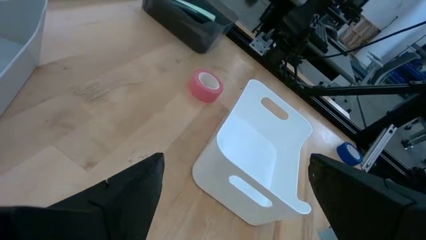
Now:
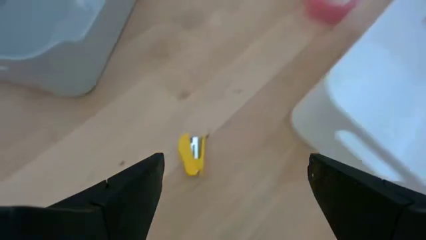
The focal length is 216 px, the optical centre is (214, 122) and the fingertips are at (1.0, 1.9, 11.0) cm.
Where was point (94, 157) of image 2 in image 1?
out of view
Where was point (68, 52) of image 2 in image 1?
out of view
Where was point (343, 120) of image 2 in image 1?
[231, 167]
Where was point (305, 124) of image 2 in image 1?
[204, 176]
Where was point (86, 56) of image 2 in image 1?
out of view
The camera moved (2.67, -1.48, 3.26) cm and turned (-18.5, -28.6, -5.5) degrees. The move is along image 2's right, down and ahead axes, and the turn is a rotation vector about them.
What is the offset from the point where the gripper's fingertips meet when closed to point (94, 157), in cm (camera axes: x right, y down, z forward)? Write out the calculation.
Same point in image 1: out of view, so can't triangulate
Depth by eye ≈ 20.0 cm
Right of the camera = (x - centre x) * depth / focal length = (94 - 214) * 20.0 / 216 = -11.1 cm
Down from the camera = (y - centre y) * depth / focal length = (157 - 122) * 20.0 / 216 = 3.2 cm
Offset = (right, down, depth) - fingertips = (-11.1, 3.2, 20.0) - (1.0, 1.9, 11.0) = (-12.1, 1.3, 9.0) cm
If I closed now, would that point be between the fingertips? no
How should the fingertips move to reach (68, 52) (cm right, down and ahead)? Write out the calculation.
Same point in image 1: out of view, so can't triangulate
Depth by eye ≈ 15.9 cm
Right of the camera ≈ -10.9 cm
Down from the camera ≈ -5.2 cm
Offset = (right, down, depth) - fingertips = (-10.9, -5.2, 15.9) - (1.0, 1.9, 11.0) = (-11.9, -7.1, 4.9) cm
If I closed now, would that point be between the fingertips? no
